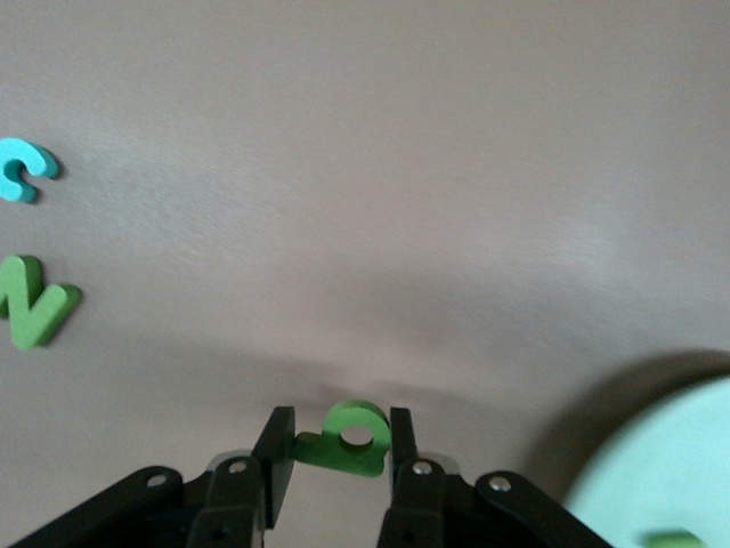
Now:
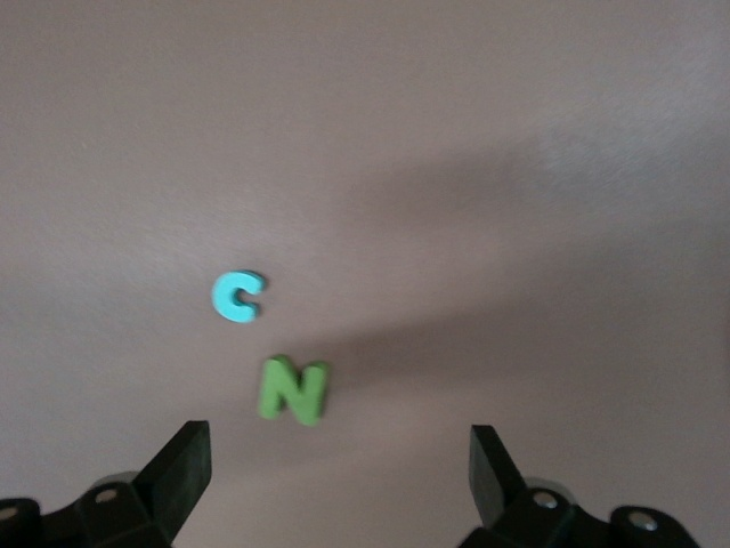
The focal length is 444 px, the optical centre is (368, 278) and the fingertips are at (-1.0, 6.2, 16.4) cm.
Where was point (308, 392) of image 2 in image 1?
[38, 312]
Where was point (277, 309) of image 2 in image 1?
[57, 207]
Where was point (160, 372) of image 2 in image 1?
out of view
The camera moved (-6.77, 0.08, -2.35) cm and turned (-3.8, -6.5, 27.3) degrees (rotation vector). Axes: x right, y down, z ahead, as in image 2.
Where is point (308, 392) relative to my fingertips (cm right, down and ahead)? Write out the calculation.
Match in image 1: (38, 312)
Lens distortion: small
With the camera's turn undone = (38, 312) rotated by (3.8, 6.5, -27.3) degrees = (153, 407)
Parallax in x = 153 − 308 = -155 px
Pixels from centre = 153 − 368 = -215 px
Depth = (focal length × move right − pixels from centre × move ahead) ÷ parallax = (444 × (-6.77) − (-215) × (-2.35)) ÷ (-155) = (-3005.88 − 505.25) ÷ (-155) = -3511.13 ÷ (-155) = 22.7 cm
Right of the camera = (x − centre x) × depth ÷ focal length = (308 − 368) × 22.7 ÷ 444 = -3.1 cm
Down from the camera = (y − centre y) × depth ÷ focal length = (392 − 278) × 22.7 ÷ 444 = 5.8 cm
From the fingertips = (right, down, depth) − fingertips = (-3.1, 5.8, 22.7) − (-1.0, 6.2, 16.4) = (-2.1, -0.4, 6.3) cm
Would the fingertips close on that exact spot? no
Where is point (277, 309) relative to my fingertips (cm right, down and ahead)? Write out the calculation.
Match in image 1: (57, 207)
Lens distortion: small
With the camera's turn undone = (57, 207) rotated by (3.8, 6.5, -27.3) degrees = (120, 314)
Parallax in x = 120 − 277 = -157 px
Pixels from centre = 120 − 368 = -248 px
Depth = (focal length × move right − pixels from centre × move ahead) ÷ parallax = (444 × (-6.77) − (-248) × (-2.35)) ÷ (-157) = (-3005.88 − 582.8) ÷ (-157) = -3588.68 ÷ (-157) = 22.9 cm
Right of the camera = (x − centre x) × depth ÷ focal length = (277 − 368) × 22.9 ÷ 444 = -4.7 cm
Down from the camera = (y − centre y) × depth ÷ focal length = (309 − 278) × 22.9 ÷ 444 = 1.6 cm
From the fingertips = (right, down, depth) − fingertips = (-4.7, 1.6, 22.9) − (-1.0, 6.2, 16.4) = (-3.7, -4.6, 6.5) cm
Would the fingertips close on that exact spot? no
